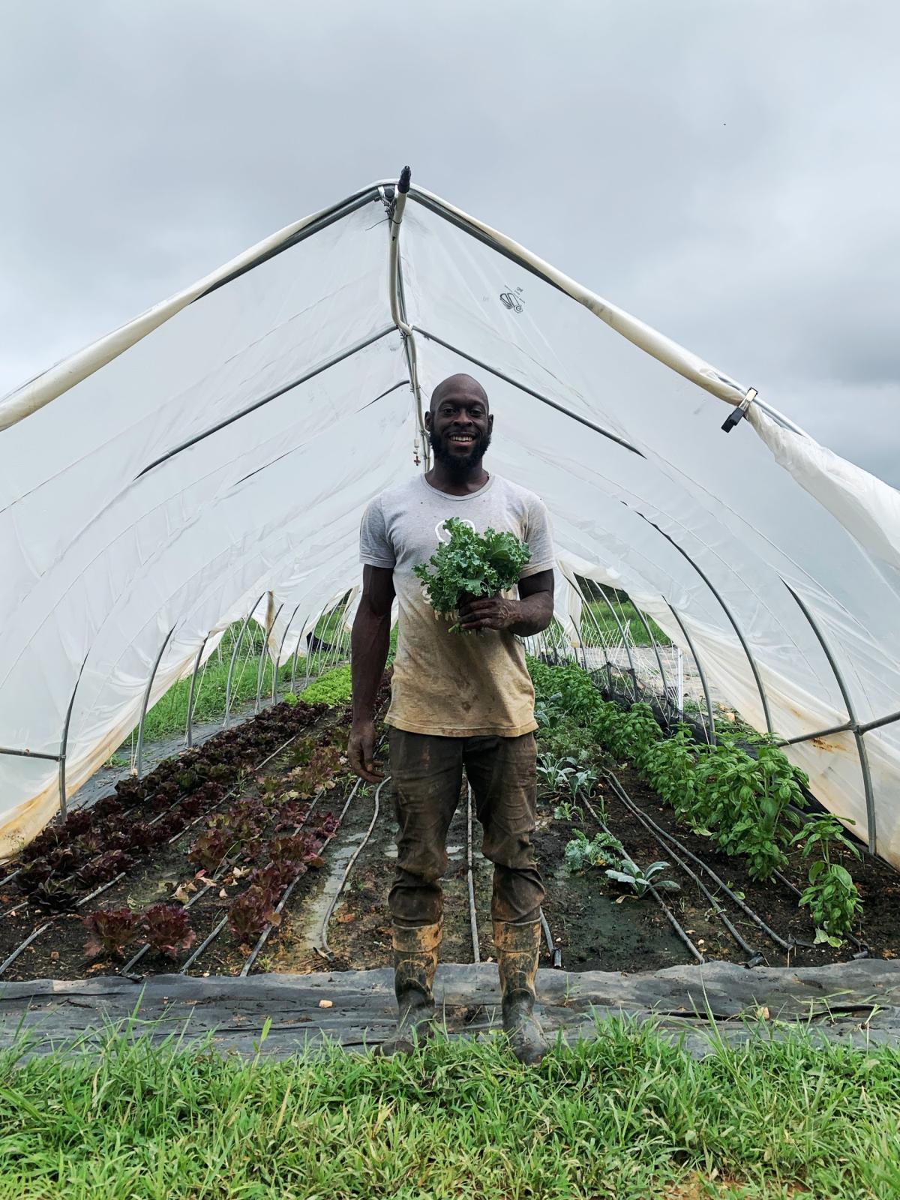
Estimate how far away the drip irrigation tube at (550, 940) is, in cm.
409.0
